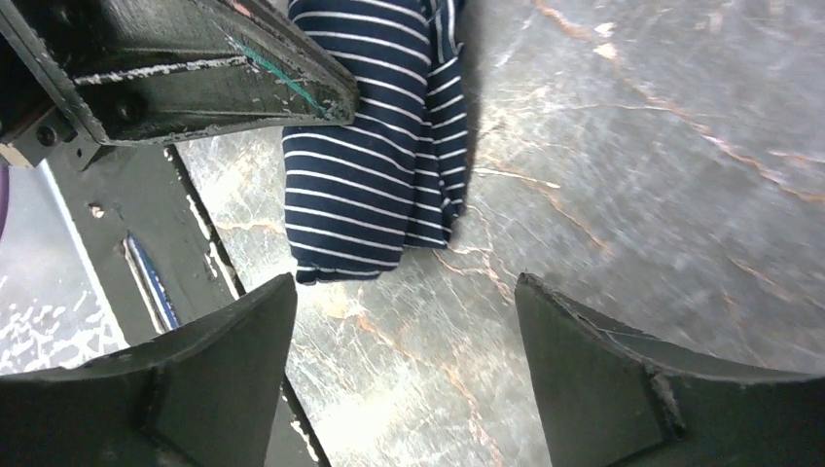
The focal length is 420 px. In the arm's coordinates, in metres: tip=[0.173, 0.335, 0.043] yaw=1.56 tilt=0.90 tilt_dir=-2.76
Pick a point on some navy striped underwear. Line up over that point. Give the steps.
Navy striped underwear: pixel (376, 170)
Spot straight below the gripper: (441, 267)
Gap right in the picture ≈ -0.010 m
Gap up in the picture ≈ 0.039 m
Picture right, in the arm's axes = (cos(yaw), sin(yaw)) = (cos(1.56), sin(1.56)) = (0.011, 1.000)
Picture up, in the arm's axes = (-sin(yaw), cos(yaw)) = (-1.000, 0.011)
Move = gap right × picture right + gap up × picture up = -0.010 × (0.011, 1.000) + 0.039 × (-1.000, 0.011) = (-0.039, -0.010) m
Target = tip + move = (0.173, 0.335) + (-0.039, -0.010) = (0.134, 0.325) m
Length of the move = √((-0.039)² + (-0.010)²) = 0.040 m
Lined up to begin with (within 0.02 m)? 0.040 ≥ 0.02, so no
